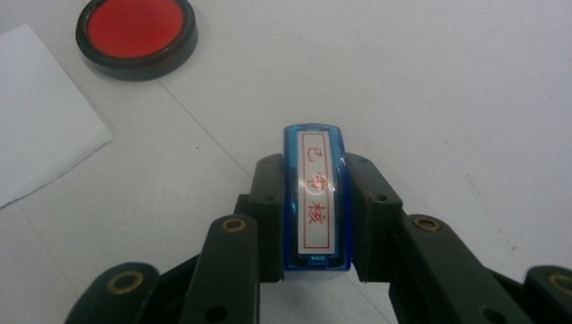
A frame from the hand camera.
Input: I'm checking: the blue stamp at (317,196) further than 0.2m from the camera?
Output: No
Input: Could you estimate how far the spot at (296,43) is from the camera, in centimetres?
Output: About 19.0cm
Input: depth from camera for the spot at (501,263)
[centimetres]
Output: About 14.0cm
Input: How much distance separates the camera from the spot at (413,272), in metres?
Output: About 0.062m
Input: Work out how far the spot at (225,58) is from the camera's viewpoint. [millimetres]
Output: About 182mm
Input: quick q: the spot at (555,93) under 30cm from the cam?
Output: Yes
